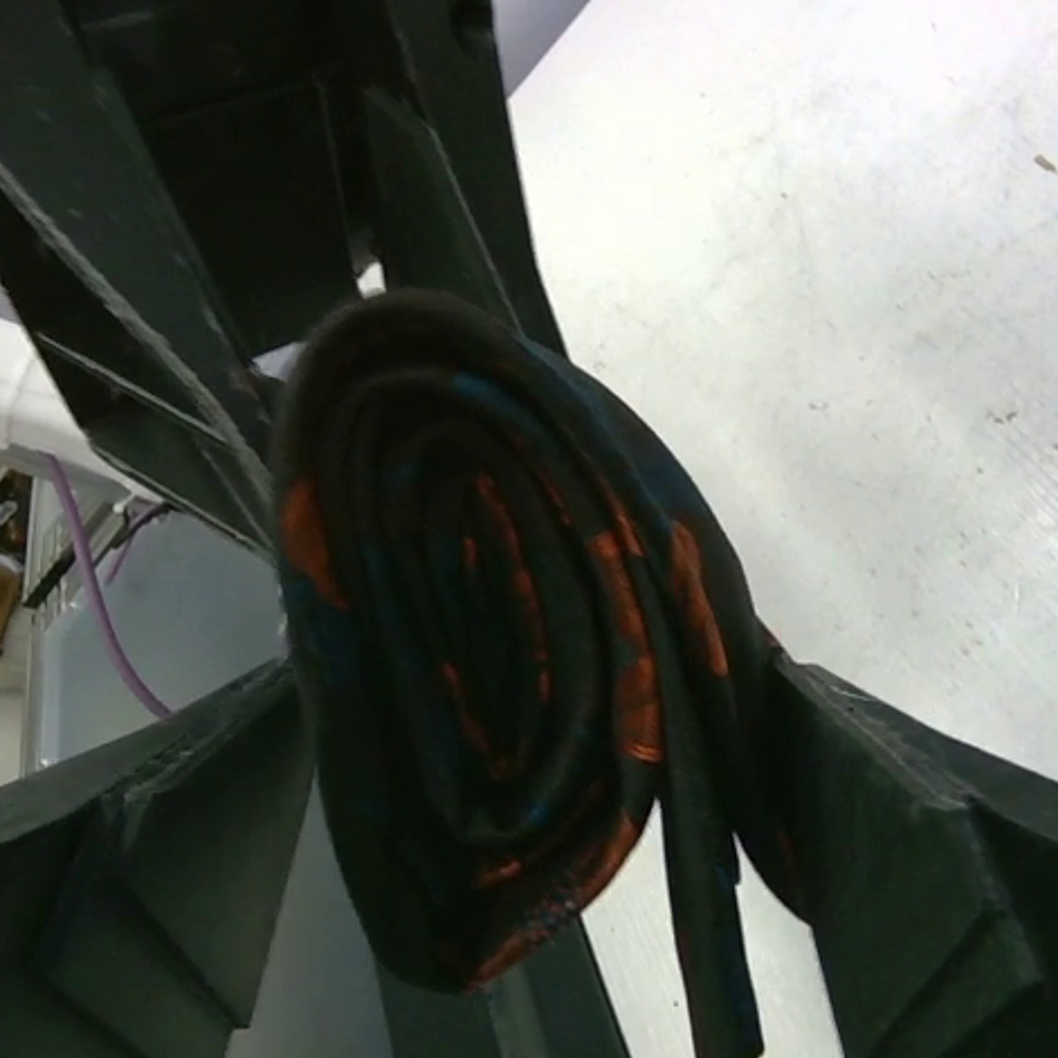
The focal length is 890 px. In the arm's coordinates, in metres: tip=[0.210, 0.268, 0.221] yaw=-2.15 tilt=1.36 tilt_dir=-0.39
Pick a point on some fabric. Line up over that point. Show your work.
Fabric: at (535, 650)
Spot straight below the gripper: (946, 792)
Error right in the image ≈ 0.024 m (as if seen from straight overhead; perspective puts the point's pixel left of the landing spot)
Error up in the image ≈ -0.011 m (as if seen from straight overhead; perspective puts the point's pixel above the landing spot)
Image right, in the arm's axes = (cos(yaw), sin(yaw)) = (cos(-2.15), sin(-2.15)) = (-0.547, -0.837)
Image up, in the arm's axes = (-sin(yaw), cos(yaw)) = (0.837, -0.547)
Move = error right × image right + error up × image up = 0.024 × (-0.547, -0.837) + (-0.011) × (0.837, -0.547) = (-0.022, -0.014) m
New position = tip + move = (0.210, 0.268) + (-0.022, -0.014) = (0.188, 0.254) m
Length of the move = √((-0.022)² + (-0.014)²) = 0.026 m
Lined up to begin with (within 0.02 m)? 0.026 ≥ 0.02, so no
